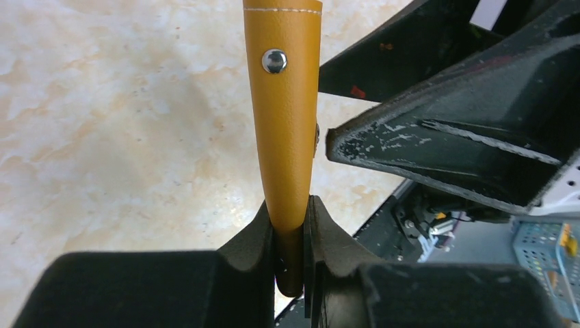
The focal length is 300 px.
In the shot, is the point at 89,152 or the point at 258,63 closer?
the point at 258,63

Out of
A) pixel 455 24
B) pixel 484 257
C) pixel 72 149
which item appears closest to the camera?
pixel 455 24

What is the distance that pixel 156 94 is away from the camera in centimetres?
26.6

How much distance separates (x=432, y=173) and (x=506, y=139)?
28mm

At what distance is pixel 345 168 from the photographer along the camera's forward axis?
0.397 metres

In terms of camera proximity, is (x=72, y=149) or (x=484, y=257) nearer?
(x=72, y=149)

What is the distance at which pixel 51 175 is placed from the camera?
0.715 feet

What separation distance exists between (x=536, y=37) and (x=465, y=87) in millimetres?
23

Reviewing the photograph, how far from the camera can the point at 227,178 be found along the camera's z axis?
0.299 m

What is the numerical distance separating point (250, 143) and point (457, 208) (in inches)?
13.15

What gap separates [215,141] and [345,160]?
0.206m

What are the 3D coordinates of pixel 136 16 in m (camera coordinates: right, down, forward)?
(-0.142, -0.132, 0.262)

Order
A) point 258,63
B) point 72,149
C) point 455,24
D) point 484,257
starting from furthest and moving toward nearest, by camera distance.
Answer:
point 484,257 > point 72,149 > point 455,24 > point 258,63

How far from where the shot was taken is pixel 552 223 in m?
0.673

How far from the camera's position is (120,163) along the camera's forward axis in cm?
24.5

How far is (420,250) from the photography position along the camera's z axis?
1.531 feet

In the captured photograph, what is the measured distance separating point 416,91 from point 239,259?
0.261 ft

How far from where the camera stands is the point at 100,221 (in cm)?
23.3

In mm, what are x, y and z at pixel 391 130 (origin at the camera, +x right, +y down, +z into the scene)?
(35, -12, 107)

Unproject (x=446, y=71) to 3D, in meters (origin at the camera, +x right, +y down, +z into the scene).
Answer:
(0.052, -0.032, 0.102)

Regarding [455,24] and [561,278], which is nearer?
[455,24]

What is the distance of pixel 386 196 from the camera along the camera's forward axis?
441mm
